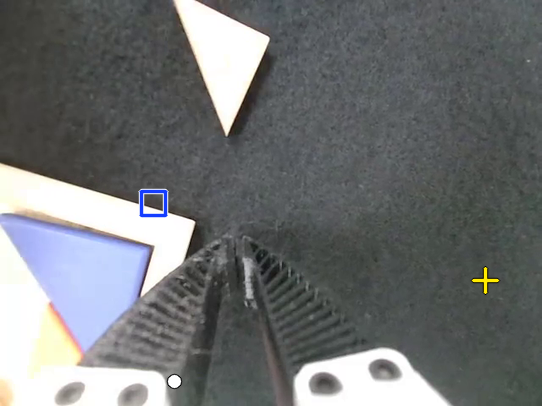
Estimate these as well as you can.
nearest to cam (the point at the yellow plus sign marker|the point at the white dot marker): The point at the white dot marker
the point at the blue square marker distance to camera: 133mm
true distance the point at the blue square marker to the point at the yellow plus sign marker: 126mm
